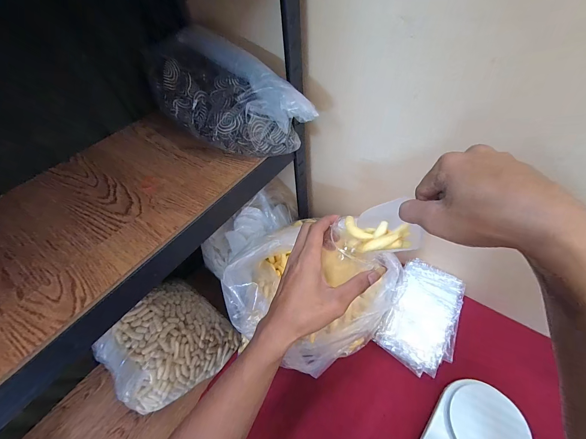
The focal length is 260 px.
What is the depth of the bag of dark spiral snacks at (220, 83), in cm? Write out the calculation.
Opposite edges: (156, 44), (297, 150)
Actual size ~ 29.1 cm
Size in pixels = sqrt((297 - 156)**2 + (150 - 44)**2) = 176 px
Distance from the camera = focal length * actual size / size in pixels = 260 * 29.1 / 176 = 43.0 cm
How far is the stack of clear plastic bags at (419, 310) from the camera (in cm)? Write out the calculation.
Opposite edges: (446, 272), (406, 367)
Actual size ~ 19.8 cm
Size in pixels = sqrt((446 - 406)**2 + (367 - 272)**2) = 103 px
Distance from the camera = focal length * actual size / size in pixels = 260 * 19.8 / 103 = 50.0 cm
